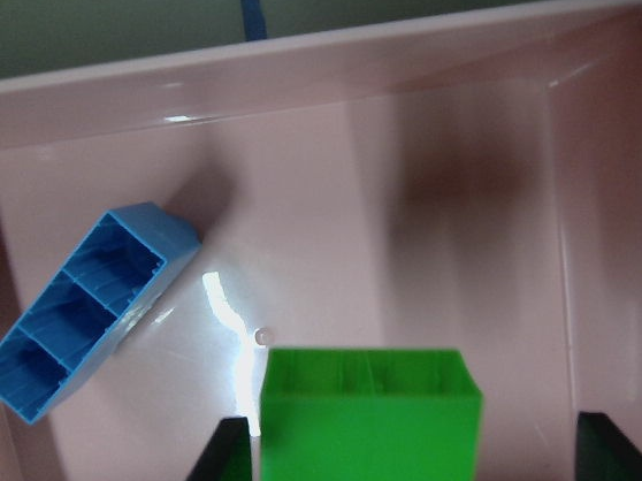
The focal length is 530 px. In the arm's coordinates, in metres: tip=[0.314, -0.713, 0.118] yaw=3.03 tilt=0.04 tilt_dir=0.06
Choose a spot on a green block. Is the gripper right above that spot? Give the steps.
Green block: pixel (369, 422)
Where the gripper would land: (411, 430)
Error right in the image ~ -0.011 m
Error up in the image ~ 0.010 m
Image right, in the arm's axes = (cos(yaw), sin(yaw)) = (cos(3.03), sin(3.03)) = (-0.994, 0.111)
Image up, in the arm's axes = (-sin(yaw), cos(yaw)) = (-0.111, -0.994)
Move = error right * image right + error up * image up = -0.011 * (-0.994, 0.111) + 0.010 * (-0.111, -0.994) = (0.010, -0.011) m
Goal = tip + move = (0.314, -0.713) + (0.010, -0.011) = (0.324, -0.724) m
Length of the move = sqrt(0.010**2 + (-0.011)**2) = 0.015 m
Lined up (within 0.02 m)? 0.015 < 0.02, so yes
